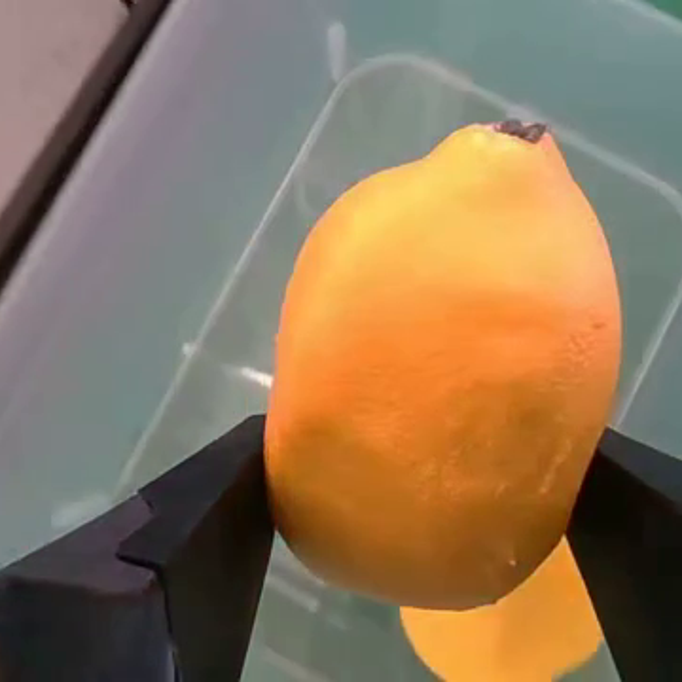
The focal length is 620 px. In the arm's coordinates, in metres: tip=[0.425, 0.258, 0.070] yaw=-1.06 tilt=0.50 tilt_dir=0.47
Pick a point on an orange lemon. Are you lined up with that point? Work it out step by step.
Orange lemon: pixel (440, 360)
Going straight down, the gripper lands at: (416, 454)
Gap right in the image ≈ -0.001 m
Gap up in the image ≈ 0.013 m
Image right, in the arm's axes = (cos(yaw), sin(yaw)) = (cos(-1.06), sin(-1.06)) = (0.489, -0.872)
Image up, in the arm's axes = (-sin(yaw), cos(yaw)) = (0.872, 0.489)
Move = gap right × image right + gap up × image up = -0.001 × (0.489, -0.872) + 0.013 × (0.872, 0.489) = (0.011, 0.007) m
New position = tip + move = (0.425, 0.258) + (0.011, 0.007) = (0.436, 0.265) m
Length of the move = √(0.011² + 0.007²) = 0.013 m
Lined up (within 0.02 m)? 0.013 < 0.02, so yes
